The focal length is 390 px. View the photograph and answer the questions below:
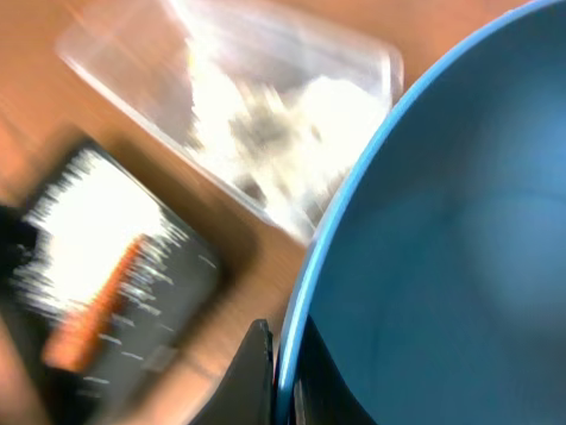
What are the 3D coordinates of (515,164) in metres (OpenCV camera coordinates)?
(0.079, -0.016, 0.134)

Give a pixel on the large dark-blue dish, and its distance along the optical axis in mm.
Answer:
(488, 236), 133 mm

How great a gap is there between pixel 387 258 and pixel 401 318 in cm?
2.0

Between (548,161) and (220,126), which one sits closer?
(548,161)

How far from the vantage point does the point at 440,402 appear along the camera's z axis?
0.407ft

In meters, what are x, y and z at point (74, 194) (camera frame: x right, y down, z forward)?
(-0.242, -0.021, 0.437)

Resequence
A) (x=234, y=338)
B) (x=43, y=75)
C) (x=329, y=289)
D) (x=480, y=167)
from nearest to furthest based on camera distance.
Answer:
(x=329, y=289) → (x=480, y=167) → (x=234, y=338) → (x=43, y=75)

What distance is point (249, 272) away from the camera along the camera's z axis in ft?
1.07

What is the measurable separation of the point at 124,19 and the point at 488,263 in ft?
1.37

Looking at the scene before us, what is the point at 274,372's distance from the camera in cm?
7.3

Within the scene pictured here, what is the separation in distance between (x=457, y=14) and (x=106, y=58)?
357 millimetres

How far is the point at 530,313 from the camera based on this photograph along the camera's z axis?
13.5 cm

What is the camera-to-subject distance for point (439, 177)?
0.12m

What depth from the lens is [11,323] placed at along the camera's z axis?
378 mm

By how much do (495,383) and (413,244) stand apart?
55 mm

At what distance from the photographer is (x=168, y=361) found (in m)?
0.32

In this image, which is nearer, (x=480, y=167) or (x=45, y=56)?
(x=480, y=167)

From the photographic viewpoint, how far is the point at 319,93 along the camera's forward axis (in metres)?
0.32
